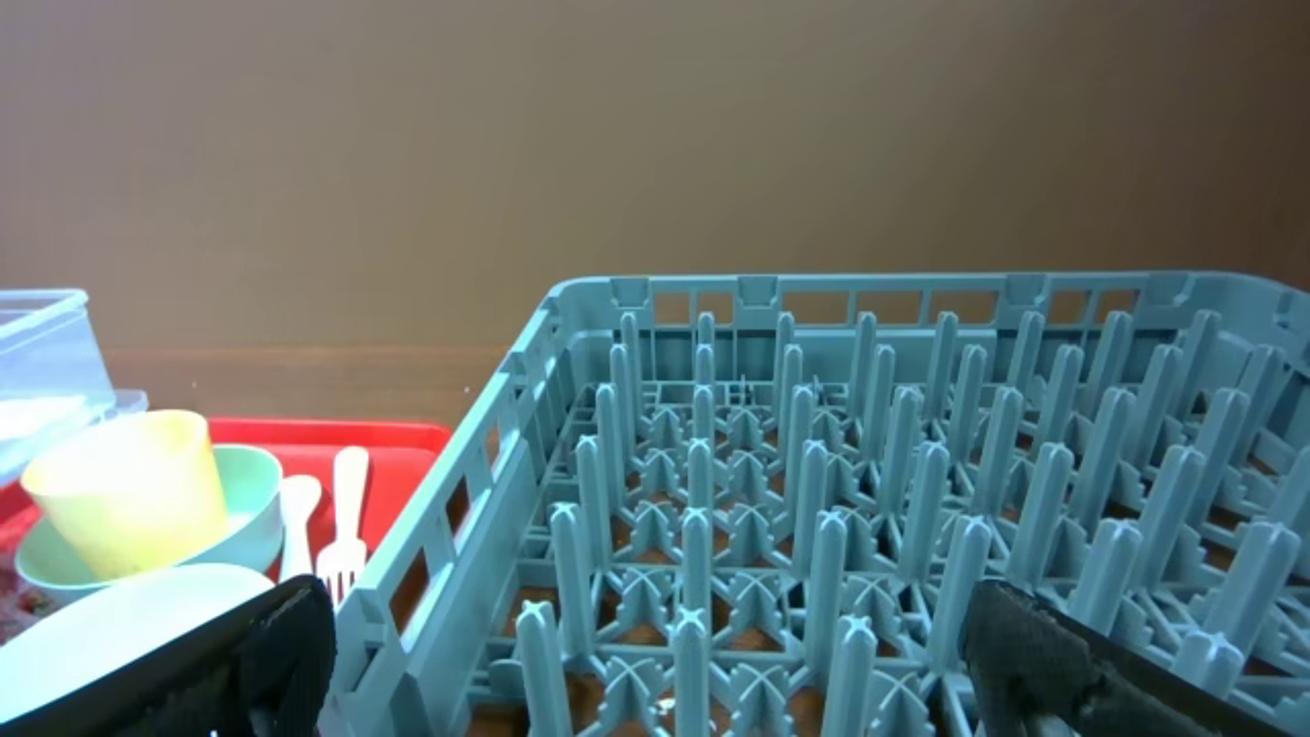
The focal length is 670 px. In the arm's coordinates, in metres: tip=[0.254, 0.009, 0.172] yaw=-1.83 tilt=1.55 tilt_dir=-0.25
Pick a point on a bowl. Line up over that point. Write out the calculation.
Bowl: at (52, 570)
Going straight down, the gripper lands: below the image
Gap right in the image ≈ -0.301 m
Gap up in the image ≈ 0.175 m
Image right, in the arm's axes = (cos(yaw), sin(yaw)) = (cos(-1.83), sin(-1.83)) = (-0.256, -0.967)
Image up, in the arm's axes = (-sin(yaw), cos(yaw)) = (0.967, -0.256)
Move = gap right × image right + gap up × image up = -0.301 × (-0.256, -0.967) + 0.175 × (0.967, -0.256) = (0.246, 0.246) m
Goal = tip + move = (0.254, 0.009) + (0.246, 0.246) = (0.500, 0.255) m
Distance to move = √(0.246² + 0.246²) = 0.348 m
Lined up before the move (within 0.02 m)? 0.348 ≥ 0.02, so no
